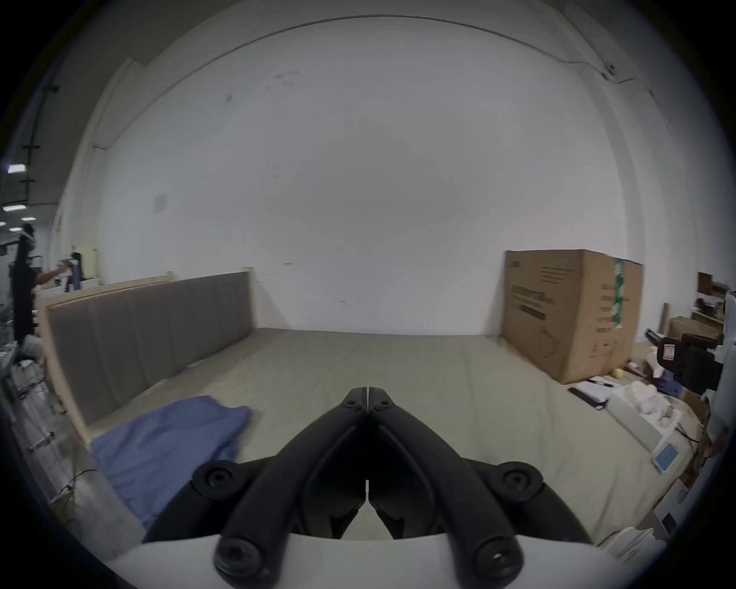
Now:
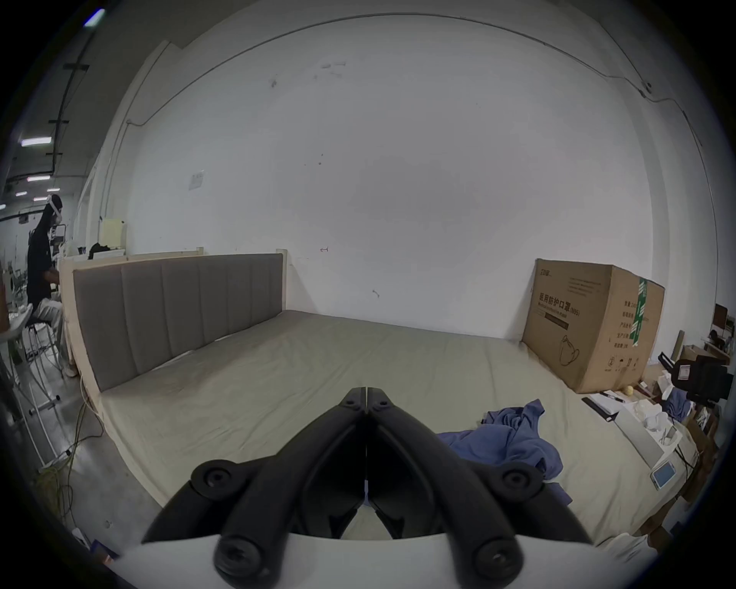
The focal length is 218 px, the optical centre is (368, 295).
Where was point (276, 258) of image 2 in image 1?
[242, 276]
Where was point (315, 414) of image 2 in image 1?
[284, 435]
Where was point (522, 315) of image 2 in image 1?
[497, 309]
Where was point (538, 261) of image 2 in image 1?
[507, 253]
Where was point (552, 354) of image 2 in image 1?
[532, 346]
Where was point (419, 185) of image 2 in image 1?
[379, 189]
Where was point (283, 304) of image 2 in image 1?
[254, 323]
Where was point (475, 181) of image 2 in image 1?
[437, 179]
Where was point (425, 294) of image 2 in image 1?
[395, 299]
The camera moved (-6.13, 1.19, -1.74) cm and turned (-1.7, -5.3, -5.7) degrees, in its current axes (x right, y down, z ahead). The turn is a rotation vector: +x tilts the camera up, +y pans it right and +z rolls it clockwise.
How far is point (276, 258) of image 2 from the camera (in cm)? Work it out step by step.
Match in image 1: (242, 276)
Lens distortion: too large to triangulate
Depth ~ 120.7 cm
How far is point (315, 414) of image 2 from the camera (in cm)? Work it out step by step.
Match in image 1: (284, 435)
Lens distortion: too large to triangulate
Depth ~ 47.5 cm
